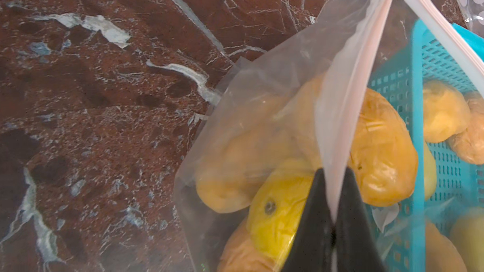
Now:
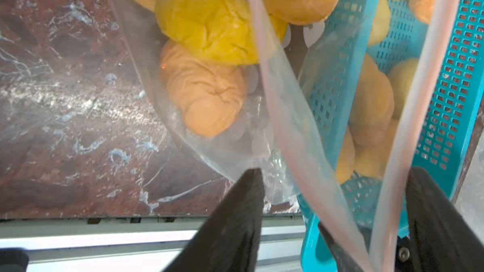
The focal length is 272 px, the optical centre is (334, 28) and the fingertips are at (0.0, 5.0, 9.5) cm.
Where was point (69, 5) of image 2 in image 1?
[126, 208]
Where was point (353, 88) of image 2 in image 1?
[422, 267]
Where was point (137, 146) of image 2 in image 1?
out of view
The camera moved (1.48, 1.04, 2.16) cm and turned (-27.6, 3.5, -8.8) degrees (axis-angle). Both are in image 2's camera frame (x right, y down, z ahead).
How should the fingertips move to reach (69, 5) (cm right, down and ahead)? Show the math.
Same point in image 1: (126, 208)
Lens distortion: small
Without the rotation = (126, 208) rotated by (27.6, -3.5, 8.8) degrees = (118, 31)
Parallax in x = 118 - 69 = 49 px
Pixels from centre = 118 - 334 = -216 px
Depth = (focal length * move right - pixels from centre * move ahead) / parallax = (272 * 1.48 - (-216) * 2.16) / 49 = (402.56 - (-466.56)) / 49 = 869.12 / 49 = 17.7 cm
Right of the camera = (x - centre x) * depth / focal length = (69 - 334) * 17.7 / 272 = -17.2 cm
Down from the camera = (y - centre y) * depth / focal length = (5 - 28) * 17.7 / 272 = -1.5 cm
From the fingertips = (right, down, depth) - fingertips = (-17.2, -1.5, 17.7) - (0.0, 5.0, 9.5) = (-17.2, -6.5, 8.2) cm
Between the fingers? no
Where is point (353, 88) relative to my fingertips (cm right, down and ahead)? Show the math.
Same point in image 1: (422, 267)
Lens distortion: small, but non-square pixels can throw off triangulation
Estimated depth ~ 21.9 cm
Right of the camera ~ 1.5 cm
Down from the camera ~ 4.5 cm
From the fingertips = (right, down, depth) - fingertips = (1.5, 4.5, 21.9) - (0.0, 5.0, 9.5) = (1.5, -0.5, 12.4) cm
Between the fingers? no
